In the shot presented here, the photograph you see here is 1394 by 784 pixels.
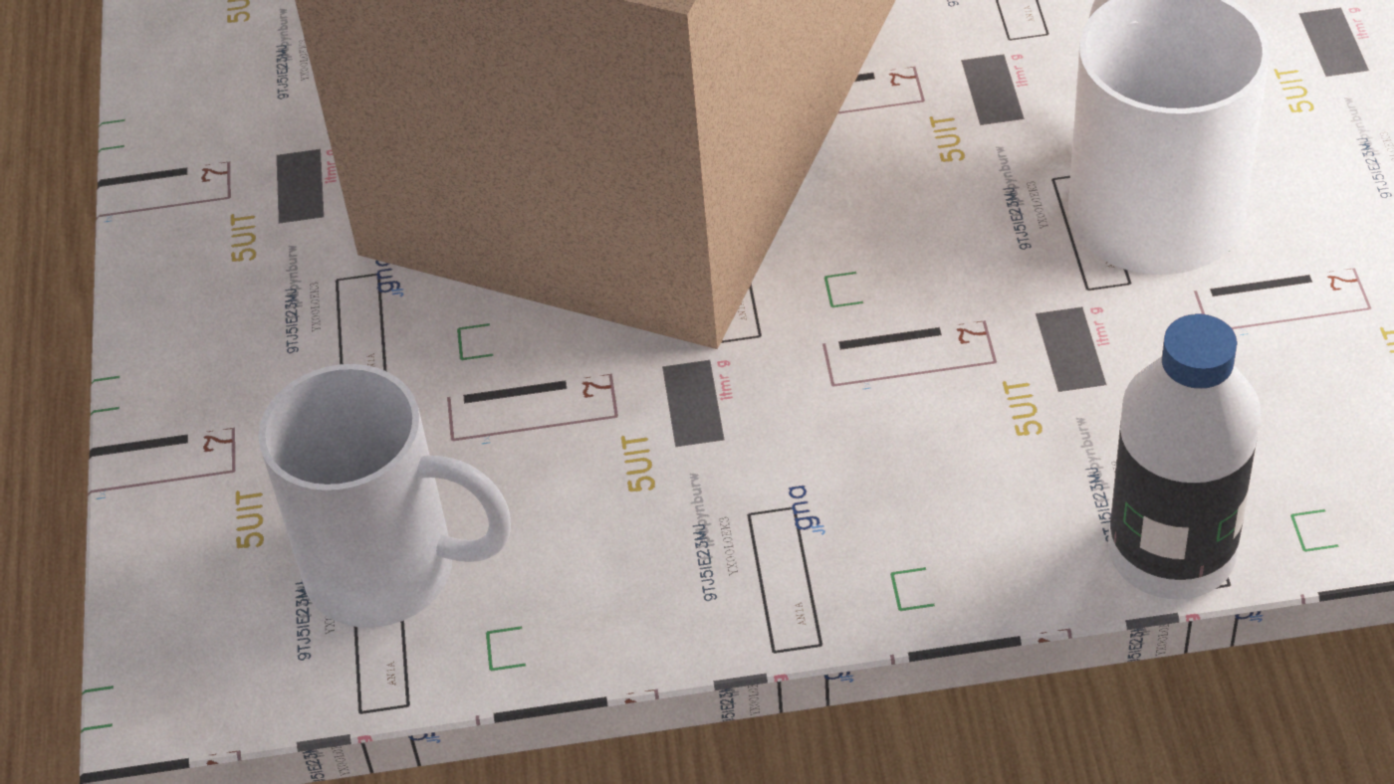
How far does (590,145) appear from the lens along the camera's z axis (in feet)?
3.83

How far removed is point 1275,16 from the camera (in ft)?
4.51

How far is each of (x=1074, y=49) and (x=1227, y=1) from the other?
156 millimetres

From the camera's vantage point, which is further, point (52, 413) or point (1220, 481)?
point (52, 413)

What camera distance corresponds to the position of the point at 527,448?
1.22m

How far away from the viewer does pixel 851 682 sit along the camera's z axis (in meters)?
1.13

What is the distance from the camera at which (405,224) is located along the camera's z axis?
1.27 metres

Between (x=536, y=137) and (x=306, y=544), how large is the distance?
0.22 meters

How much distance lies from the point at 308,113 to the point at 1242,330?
1.681 ft

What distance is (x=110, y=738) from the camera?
112.4cm

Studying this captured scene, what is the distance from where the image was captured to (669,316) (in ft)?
4.07

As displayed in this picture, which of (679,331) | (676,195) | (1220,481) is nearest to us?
(1220,481)

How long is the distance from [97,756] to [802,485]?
34.4 centimetres

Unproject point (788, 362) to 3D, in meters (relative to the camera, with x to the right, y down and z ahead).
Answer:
(0.045, -0.014, 1.239)

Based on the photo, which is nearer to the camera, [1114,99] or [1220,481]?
[1220,481]

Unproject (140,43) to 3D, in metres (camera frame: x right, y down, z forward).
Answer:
(-0.312, -0.196, 1.419)

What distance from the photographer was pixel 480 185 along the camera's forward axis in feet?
4.01
